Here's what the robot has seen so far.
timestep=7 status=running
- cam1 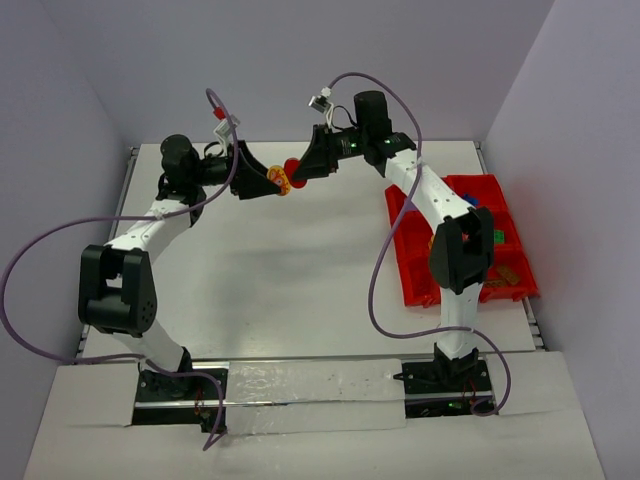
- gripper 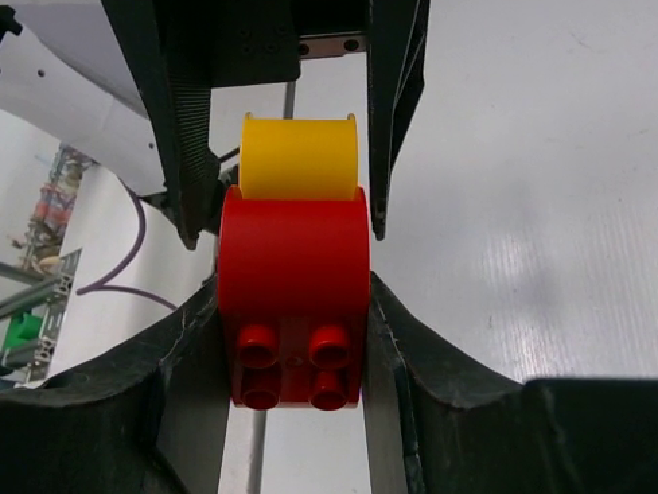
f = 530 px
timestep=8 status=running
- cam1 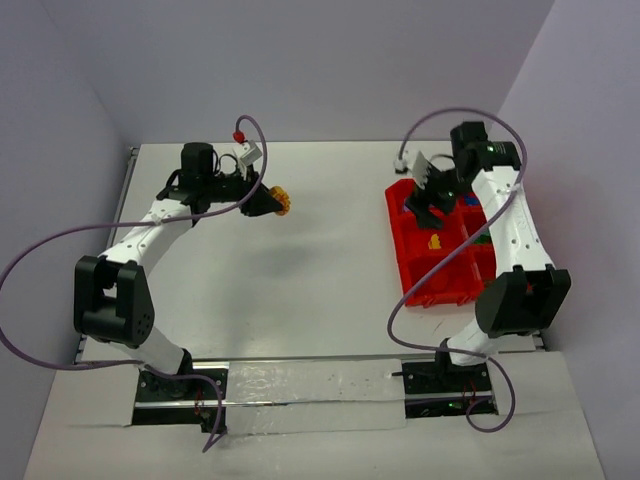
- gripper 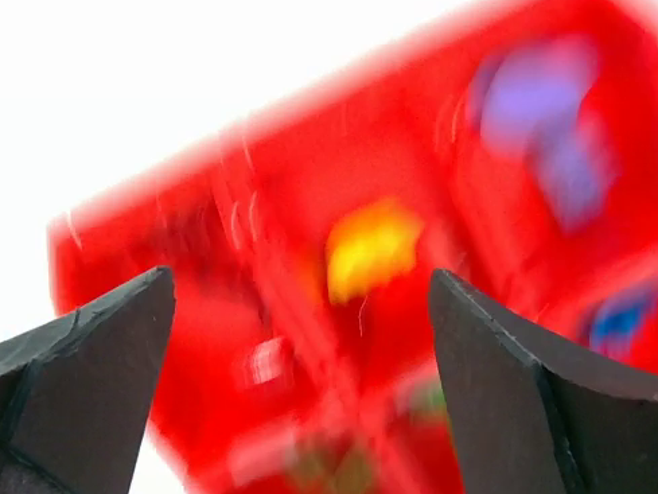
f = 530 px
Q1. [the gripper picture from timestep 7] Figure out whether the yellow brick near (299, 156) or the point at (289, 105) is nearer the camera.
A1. the yellow brick near (299, 156)

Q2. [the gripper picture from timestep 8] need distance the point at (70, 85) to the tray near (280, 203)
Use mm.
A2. roughly 150 mm

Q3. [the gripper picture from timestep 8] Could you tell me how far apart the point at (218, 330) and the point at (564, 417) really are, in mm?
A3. roughly 335 mm

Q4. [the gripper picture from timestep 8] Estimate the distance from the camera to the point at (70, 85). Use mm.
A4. roughly 317 mm

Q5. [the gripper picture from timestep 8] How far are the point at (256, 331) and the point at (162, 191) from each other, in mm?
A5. roughly 131 mm

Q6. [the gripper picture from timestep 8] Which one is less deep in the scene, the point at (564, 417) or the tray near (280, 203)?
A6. the point at (564, 417)

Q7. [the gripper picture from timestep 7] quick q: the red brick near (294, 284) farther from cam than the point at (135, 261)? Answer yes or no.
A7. no

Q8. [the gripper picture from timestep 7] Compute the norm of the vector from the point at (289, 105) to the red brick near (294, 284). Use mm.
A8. roughly 638 mm

